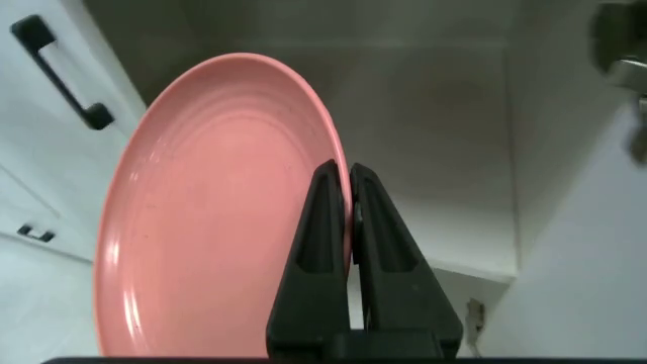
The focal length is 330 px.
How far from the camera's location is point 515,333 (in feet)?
1.081

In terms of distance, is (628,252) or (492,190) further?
(492,190)

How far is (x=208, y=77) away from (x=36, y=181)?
0.585 metres

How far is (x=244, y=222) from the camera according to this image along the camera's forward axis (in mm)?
153

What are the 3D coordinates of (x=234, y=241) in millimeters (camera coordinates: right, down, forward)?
(-41, 27, 155)

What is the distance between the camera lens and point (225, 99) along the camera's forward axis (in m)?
0.158

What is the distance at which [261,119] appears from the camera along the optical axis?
0.494 feet

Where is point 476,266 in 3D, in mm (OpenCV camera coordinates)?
(159, 85, 331)

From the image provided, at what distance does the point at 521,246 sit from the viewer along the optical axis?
1.092ft

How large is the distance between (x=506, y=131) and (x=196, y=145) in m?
0.408

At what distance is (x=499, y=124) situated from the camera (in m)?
0.440

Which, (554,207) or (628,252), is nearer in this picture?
(628,252)

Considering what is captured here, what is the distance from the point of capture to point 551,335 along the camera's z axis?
252 millimetres

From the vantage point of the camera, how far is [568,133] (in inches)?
9.97

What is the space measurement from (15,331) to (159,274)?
993 mm

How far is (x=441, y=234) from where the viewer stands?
35.8 centimetres

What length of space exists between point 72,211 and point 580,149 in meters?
0.758

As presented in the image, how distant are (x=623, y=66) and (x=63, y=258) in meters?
1.223

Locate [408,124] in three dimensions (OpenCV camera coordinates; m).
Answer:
(0.126, -0.083, 0.469)

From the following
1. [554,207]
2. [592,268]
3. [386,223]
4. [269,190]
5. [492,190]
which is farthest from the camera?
[492,190]

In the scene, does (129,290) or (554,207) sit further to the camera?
(554,207)

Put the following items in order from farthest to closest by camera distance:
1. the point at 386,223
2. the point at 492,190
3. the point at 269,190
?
the point at 492,190
the point at 269,190
the point at 386,223

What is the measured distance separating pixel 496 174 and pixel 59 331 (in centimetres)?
101.7
